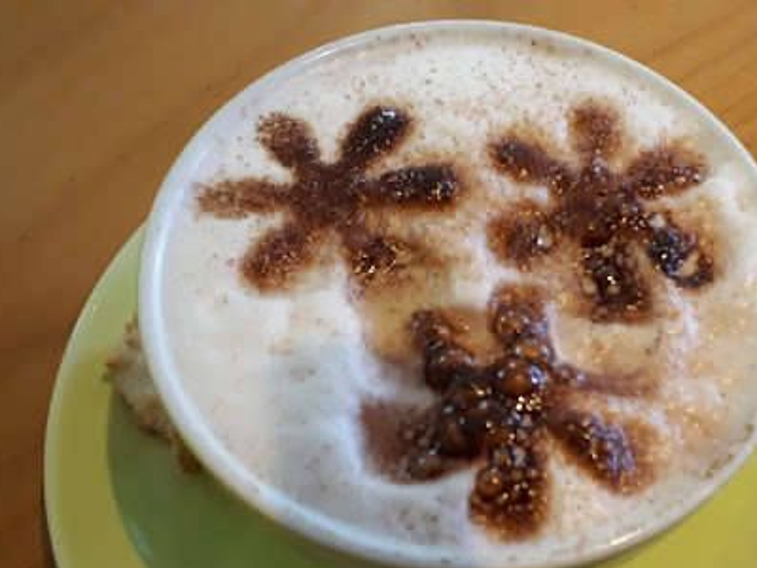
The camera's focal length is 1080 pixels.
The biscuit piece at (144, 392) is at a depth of 19.4 cm.
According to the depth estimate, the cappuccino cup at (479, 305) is 17.0 cm from the camera.
